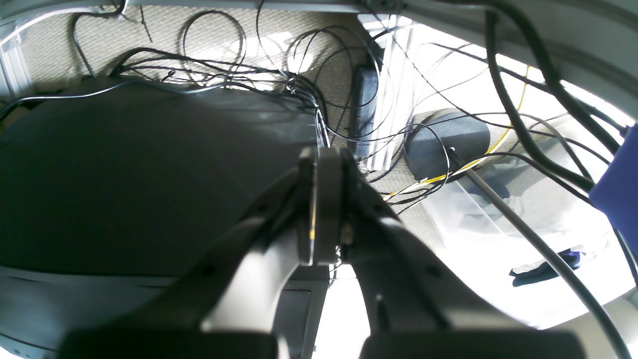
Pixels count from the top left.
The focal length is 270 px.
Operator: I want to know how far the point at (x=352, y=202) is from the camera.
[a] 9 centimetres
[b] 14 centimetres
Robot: a
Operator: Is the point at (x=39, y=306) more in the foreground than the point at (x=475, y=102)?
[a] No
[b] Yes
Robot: b
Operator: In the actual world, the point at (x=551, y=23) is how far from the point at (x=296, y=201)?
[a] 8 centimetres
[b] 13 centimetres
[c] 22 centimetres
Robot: c
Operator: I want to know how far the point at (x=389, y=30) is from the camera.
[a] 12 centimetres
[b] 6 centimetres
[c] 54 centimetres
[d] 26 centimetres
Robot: c
